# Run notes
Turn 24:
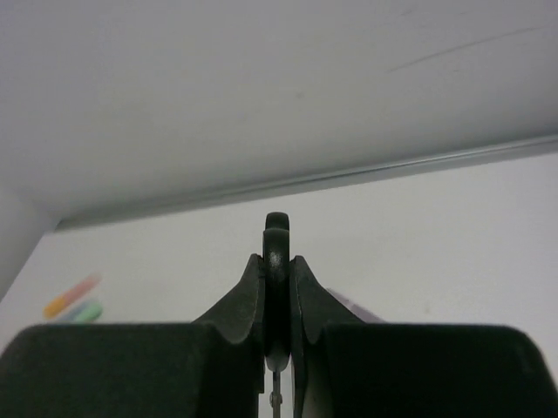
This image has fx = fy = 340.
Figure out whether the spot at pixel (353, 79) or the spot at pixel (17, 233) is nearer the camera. The spot at pixel (353, 79)
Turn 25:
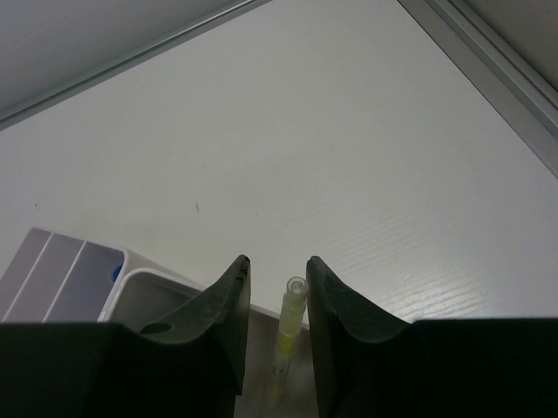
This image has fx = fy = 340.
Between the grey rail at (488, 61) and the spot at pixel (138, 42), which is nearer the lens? The grey rail at (488, 61)
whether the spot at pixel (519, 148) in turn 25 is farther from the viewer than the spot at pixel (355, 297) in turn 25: Yes
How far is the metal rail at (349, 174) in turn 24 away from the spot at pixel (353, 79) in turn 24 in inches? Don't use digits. Six inches
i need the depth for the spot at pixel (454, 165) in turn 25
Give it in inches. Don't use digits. Eleven inches
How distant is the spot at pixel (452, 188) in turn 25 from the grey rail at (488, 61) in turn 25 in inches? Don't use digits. Six inches
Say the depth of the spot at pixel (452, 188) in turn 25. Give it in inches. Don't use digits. Eleven inches
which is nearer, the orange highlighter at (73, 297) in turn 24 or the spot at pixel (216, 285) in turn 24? The spot at pixel (216, 285) in turn 24
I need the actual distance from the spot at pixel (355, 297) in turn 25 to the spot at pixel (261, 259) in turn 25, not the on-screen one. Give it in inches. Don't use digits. Seven inches
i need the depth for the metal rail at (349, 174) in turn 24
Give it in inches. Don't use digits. Twenty-three inches
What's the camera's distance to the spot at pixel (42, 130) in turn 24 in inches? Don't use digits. Twenty-five inches
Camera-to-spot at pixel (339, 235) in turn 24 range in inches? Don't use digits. Twenty inches
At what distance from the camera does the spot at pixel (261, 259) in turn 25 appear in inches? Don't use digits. Eleven inches
